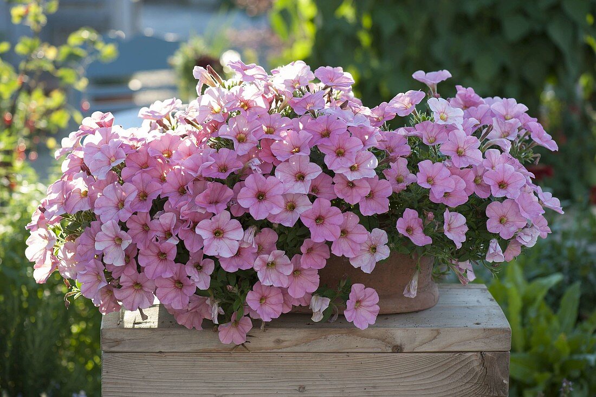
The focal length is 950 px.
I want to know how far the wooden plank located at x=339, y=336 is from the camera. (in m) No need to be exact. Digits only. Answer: 1.3
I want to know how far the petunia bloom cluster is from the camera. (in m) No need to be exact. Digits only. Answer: 1.2
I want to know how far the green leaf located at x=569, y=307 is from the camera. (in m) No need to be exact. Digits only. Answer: 1.9
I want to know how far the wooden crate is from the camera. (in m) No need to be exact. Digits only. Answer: 1.3
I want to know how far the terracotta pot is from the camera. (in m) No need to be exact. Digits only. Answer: 1.3
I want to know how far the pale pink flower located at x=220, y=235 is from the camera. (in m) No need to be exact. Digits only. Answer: 1.2
